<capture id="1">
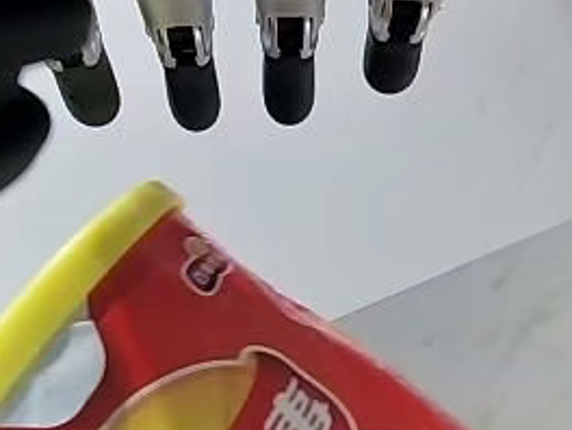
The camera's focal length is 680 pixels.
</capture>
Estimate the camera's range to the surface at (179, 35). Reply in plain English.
In camera coordinates, the surface at (179, 35) has a depth of 16.4 centimeters.
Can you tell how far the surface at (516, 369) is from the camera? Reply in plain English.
The surface at (516, 369) appears at a camera distance of 44.2 centimeters.
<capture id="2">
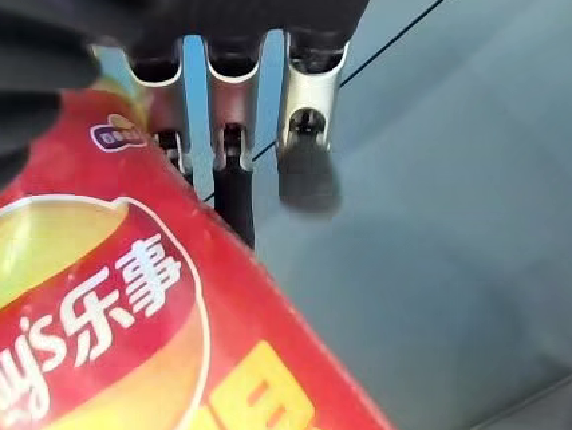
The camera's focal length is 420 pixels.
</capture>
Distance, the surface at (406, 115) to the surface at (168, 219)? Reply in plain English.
The 3D distance between the surface at (406, 115) and the surface at (168, 219) comes to 20.8 centimeters.
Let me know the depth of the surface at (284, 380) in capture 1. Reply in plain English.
The camera is separated from the surface at (284, 380) in capture 1 by 11.0 centimeters.
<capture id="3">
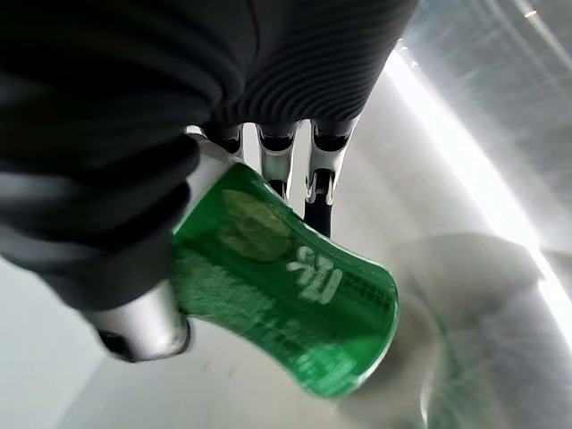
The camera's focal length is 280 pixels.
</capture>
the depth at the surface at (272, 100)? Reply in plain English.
From where the picture was taken, the surface at (272, 100) is about 7.8 centimeters away.
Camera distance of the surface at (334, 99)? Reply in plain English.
As far as I can tell, the surface at (334, 99) is 8.3 centimeters from the camera.
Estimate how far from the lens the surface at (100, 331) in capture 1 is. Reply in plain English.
The z-distance from the camera to the surface at (100, 331) in capture 1 is 10.9 centimeters.
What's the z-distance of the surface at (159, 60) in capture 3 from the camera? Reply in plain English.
Seen from the camera, the surface at (159, 60) in capture 3 lies at a depth of 4.5 centimeters.
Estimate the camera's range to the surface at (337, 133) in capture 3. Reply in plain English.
From where the picture was taken, the surface at (337, 133) in capture 3 is about 10.7 centimeters away.
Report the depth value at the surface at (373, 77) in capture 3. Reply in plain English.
The z-distance from the camera to the surface at (373, 77) in capture 3 is 8.0 centimeters.
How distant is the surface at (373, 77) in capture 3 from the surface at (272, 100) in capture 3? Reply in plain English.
A string stretched from the surface at (272, 100) in capture 3 to the surface at (373, 77) in capture 3 would measure 3.0 centimeters.
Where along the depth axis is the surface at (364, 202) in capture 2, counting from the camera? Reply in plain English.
Seen from the camera, the surface at (364, 202) in capture 2 lies at a depth of 27.2 centimeters.
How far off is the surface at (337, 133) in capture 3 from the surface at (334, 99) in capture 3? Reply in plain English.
The direct distance between the surface at (334, 99) in capture 3 and the surface at (337, 133) in capture 3 works out to 2.6 centimeters.
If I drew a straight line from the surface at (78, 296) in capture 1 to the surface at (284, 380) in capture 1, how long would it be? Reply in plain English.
The surface at (284, 380) in capture 1 lies at a distance from the surface at (78, 296) in capture 1 of about 3.6 centimeters.
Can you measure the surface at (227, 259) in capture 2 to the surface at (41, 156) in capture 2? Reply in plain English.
Between the surface at (227, 259) in capture 2 and the surface at (41, 156) in capture 2, the distance is 4.4 centimeters.
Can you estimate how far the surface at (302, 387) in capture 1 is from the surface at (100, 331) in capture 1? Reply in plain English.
The actual distance between the surface at (100, 331) in capture 1 and the surface at (302, 387) in capture 1 is close to 3.3 centimeters.
